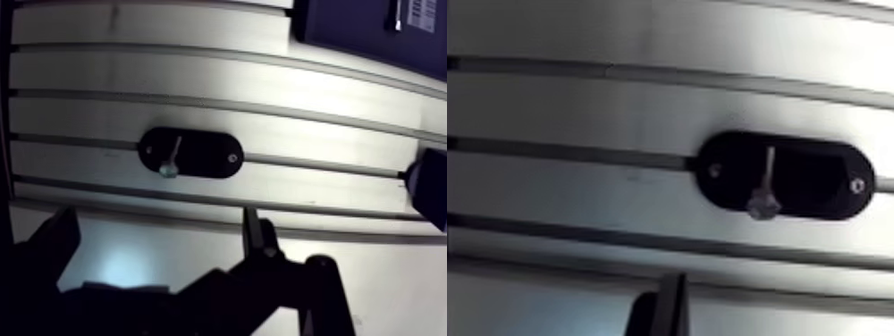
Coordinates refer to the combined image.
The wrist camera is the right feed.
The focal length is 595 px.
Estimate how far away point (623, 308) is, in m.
0.357
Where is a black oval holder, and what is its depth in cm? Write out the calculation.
Pixel: (785, 174)
Edge pixels: (684, 168), (875, 189)
Size in the image = sqrt((875 - 684)**2 + (189 - 168)**2) = 192 px
Real size ~ 11.2 cm
Distance from the camera = focal length * real size / size in the image = 595 * 11.2 / 192 = 34.7 cm
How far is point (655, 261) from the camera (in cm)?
36.0
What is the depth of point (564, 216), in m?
0.350
